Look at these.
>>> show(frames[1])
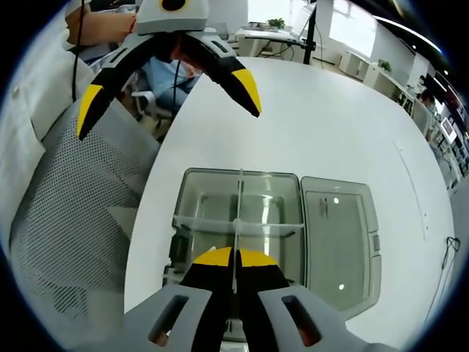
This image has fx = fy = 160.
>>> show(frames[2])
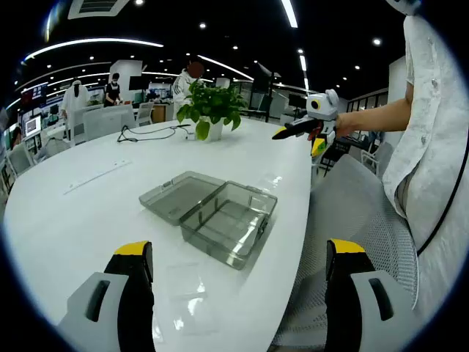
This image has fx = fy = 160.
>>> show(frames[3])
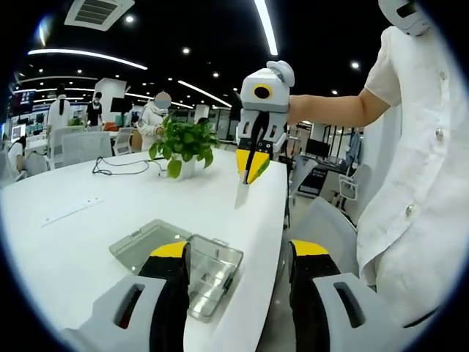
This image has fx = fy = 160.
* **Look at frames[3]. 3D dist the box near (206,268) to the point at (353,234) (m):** 0.283
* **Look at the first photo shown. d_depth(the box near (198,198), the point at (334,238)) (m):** 0.050
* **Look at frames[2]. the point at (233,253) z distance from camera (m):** 0.179
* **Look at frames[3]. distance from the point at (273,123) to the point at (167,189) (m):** 0.508
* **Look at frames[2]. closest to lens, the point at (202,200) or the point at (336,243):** point at (336,243)
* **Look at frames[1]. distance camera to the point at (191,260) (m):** 0.147
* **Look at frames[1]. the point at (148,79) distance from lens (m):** 0.762
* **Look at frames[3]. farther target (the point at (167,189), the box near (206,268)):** point at (167,189)
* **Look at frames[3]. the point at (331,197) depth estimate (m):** 2.457
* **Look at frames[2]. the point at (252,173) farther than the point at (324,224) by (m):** 0.212
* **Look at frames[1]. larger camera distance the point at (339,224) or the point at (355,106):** point at (355,106)
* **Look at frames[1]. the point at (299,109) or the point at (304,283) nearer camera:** point at (304,283)
